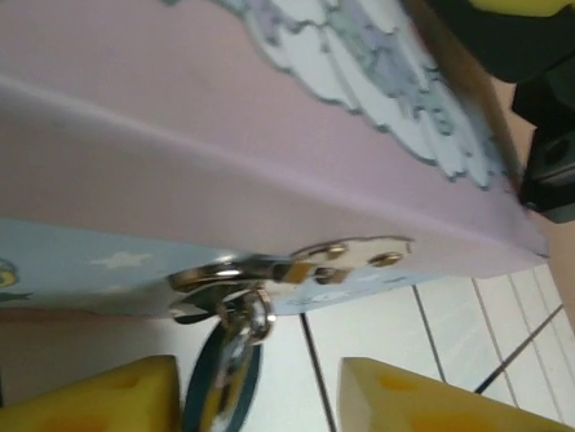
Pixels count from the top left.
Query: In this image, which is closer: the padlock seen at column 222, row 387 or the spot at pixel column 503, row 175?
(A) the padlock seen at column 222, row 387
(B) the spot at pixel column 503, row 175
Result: A
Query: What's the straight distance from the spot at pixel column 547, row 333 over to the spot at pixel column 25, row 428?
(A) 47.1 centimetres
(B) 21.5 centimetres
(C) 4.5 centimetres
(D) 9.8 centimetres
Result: A
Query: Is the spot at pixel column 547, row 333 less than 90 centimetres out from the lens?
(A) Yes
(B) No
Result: A
